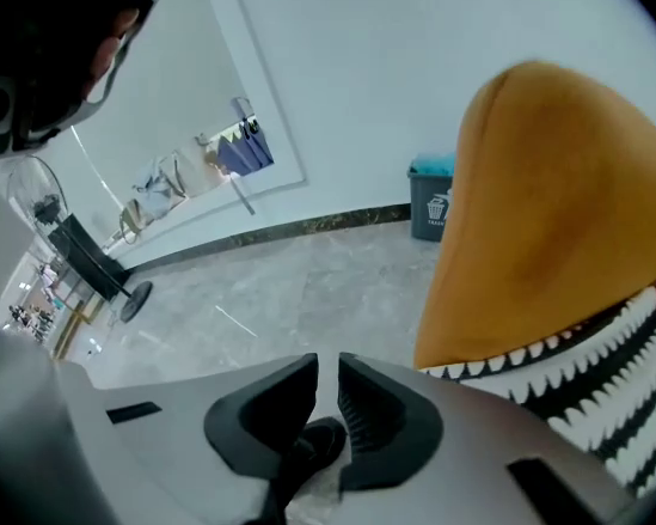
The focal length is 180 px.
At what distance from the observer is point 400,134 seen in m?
0.75

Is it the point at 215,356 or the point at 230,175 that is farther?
the point at 230,175

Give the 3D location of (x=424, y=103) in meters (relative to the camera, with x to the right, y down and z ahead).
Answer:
(0.451, -0.742, 0.611)

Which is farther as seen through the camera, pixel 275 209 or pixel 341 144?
pixel 275 209

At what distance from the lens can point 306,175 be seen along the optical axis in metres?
0.94

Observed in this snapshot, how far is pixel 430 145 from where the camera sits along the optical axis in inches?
29.70

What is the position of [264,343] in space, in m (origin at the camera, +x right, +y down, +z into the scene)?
(-0.261, 0.335, 0.688)

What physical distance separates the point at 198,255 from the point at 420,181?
1.70m

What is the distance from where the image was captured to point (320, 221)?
1.13 m

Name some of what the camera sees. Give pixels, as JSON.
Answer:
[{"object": "orange cushion", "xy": [557, 217]}]

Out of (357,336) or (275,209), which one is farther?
(275,209)

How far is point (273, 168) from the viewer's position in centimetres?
92.0

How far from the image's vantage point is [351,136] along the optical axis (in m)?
0.79

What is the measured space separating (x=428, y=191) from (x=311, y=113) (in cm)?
66.2

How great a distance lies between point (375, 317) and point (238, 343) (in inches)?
23.46

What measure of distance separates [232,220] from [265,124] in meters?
0.68

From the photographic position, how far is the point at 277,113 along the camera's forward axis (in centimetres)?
71.5

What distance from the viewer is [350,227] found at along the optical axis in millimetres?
1137
